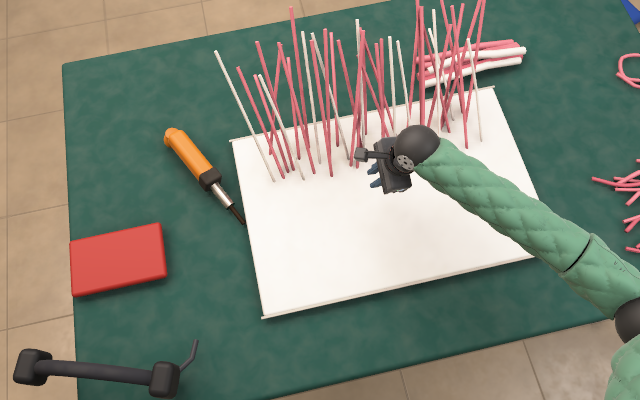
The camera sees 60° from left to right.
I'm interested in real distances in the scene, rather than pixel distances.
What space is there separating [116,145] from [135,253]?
31.8 cm

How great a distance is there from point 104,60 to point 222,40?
1.091 feet

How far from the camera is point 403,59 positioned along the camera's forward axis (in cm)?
151.1

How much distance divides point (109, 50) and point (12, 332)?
4.144 ft

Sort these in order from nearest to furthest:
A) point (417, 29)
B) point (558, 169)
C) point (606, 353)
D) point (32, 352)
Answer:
point (32, 352) → point (417, 29) → point (558, 169) → point (606, 353)

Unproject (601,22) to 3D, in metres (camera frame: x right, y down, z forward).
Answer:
(0.793, -0.500, 1.546)

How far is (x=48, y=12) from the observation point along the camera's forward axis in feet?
8.43

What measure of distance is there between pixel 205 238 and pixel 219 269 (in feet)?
0.28

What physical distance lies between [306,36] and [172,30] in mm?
1196

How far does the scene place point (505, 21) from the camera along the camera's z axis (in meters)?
1.55

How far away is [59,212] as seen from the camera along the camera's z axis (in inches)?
85.49

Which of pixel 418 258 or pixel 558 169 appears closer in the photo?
pixel 418 258

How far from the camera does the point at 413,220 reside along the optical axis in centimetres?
130.5

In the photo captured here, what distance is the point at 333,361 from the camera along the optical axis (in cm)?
120.4

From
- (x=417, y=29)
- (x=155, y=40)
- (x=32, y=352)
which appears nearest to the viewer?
(x=32, y=352)

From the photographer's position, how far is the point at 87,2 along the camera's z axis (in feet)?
8.49

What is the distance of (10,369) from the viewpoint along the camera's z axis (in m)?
1.94

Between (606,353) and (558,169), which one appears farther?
(606,353)

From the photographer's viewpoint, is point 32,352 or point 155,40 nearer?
point 32,352

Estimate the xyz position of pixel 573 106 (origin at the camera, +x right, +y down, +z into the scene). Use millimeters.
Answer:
(666, -246, 1441)

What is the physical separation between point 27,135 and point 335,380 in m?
1.82

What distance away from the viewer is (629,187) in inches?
53.09

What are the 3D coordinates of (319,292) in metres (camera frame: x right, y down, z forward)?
(-0.001, 0.209, 1.242)
